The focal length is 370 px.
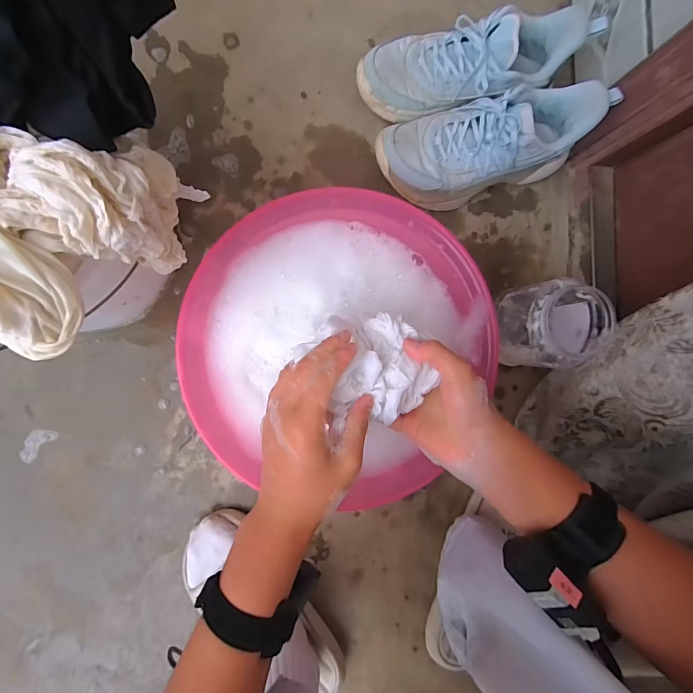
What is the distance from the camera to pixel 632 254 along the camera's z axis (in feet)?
1.64

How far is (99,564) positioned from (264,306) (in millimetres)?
402

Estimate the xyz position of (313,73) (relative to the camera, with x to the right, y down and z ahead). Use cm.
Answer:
(-4.6, -37.8, 50.6)

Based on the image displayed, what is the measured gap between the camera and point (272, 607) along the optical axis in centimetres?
27.0

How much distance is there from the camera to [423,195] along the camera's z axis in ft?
1.67

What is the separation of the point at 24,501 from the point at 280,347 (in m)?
0.39

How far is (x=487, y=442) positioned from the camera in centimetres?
31.9

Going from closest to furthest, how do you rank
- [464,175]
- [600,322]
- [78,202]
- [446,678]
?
[78,202] → [600,322] → [464,175] → [446,678]

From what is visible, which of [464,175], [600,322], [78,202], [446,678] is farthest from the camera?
[446,678]

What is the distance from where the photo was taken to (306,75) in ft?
1.66

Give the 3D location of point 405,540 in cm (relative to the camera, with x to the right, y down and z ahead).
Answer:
(8.3, 27.6, 53.7)

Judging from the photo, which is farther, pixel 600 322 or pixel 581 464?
pixel 581 464

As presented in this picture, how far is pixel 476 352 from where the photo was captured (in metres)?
0.43

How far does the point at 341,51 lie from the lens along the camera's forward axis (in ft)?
1.67

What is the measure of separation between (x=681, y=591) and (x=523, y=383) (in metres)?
0.31

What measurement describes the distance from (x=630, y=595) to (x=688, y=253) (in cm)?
37.8

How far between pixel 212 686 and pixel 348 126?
0.60 m

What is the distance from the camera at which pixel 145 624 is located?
0.49 m

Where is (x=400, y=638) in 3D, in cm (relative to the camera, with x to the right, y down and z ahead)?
(7.5, 41.1, 53.4)

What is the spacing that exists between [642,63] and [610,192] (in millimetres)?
148

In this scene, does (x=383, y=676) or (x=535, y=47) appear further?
(x=383, y=676)

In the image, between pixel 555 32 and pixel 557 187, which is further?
pixel 557 187

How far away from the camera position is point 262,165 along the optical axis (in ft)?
1.66
